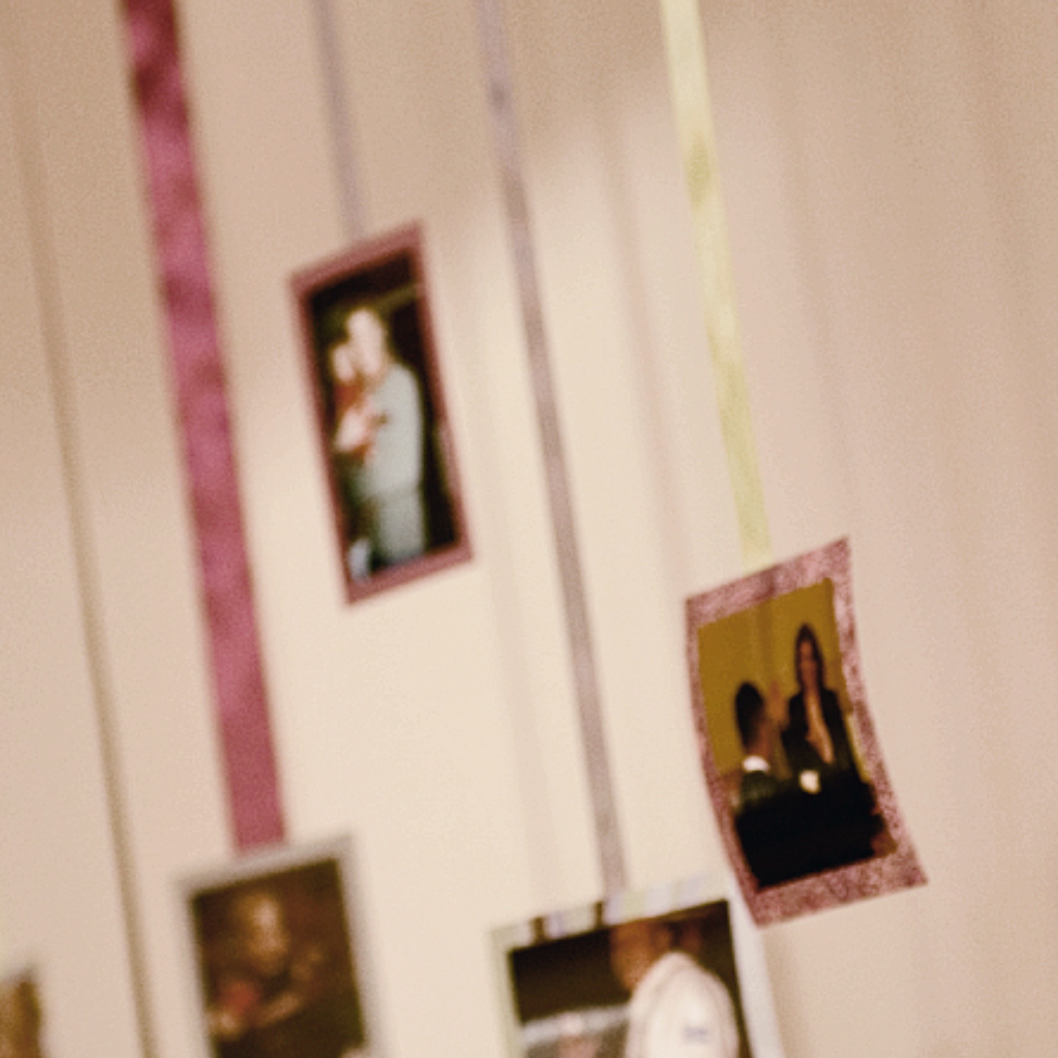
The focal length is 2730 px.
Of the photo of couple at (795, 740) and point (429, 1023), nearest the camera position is the photo of couple at (795, 740).
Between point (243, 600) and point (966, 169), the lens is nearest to point (966, 169).
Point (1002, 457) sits 1.21 m from the camera.
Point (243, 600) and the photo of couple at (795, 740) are 0.45 m apart.
